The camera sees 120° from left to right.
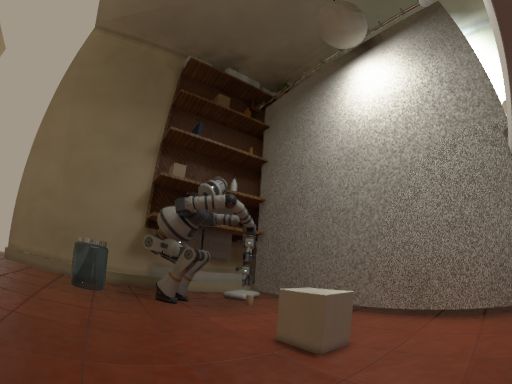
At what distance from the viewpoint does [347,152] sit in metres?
1.80

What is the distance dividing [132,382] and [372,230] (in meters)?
1.53

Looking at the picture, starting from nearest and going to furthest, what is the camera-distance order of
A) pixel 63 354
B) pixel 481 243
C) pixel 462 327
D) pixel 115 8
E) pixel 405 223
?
pixel 63 354, pixel 462 327, pixel 481 243, pixel 405 223, pixel 115 8

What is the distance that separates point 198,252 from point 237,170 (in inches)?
57.48

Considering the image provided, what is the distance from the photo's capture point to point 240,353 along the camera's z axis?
0.69 m

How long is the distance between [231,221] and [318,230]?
68.5cm

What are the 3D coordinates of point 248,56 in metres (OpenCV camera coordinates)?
(-0.093, -1.675, 2.718)

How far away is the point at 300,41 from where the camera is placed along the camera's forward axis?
2.42 meters

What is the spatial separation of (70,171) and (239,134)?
1.96 metres

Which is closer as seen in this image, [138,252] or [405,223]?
[405,223]

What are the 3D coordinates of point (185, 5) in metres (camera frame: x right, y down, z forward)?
(-0.736, -1.948, 1.973)

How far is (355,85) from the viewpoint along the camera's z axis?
1839 millimetres

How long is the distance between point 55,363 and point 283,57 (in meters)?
3.23

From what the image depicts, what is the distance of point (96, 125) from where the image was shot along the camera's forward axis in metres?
2.00

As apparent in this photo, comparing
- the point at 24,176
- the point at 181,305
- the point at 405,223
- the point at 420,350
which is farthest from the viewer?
the point at 24,176

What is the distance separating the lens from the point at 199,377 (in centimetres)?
48.4

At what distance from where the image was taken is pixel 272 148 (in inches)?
105.46

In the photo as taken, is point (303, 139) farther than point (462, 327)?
Yes

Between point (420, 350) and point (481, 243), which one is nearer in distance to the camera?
point (420, 350)

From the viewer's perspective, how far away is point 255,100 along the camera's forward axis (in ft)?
10.07

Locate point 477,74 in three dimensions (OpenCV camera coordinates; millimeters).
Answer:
(1380, -732, 956)

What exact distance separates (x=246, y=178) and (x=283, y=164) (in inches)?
23.07

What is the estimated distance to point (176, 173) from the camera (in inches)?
83.17
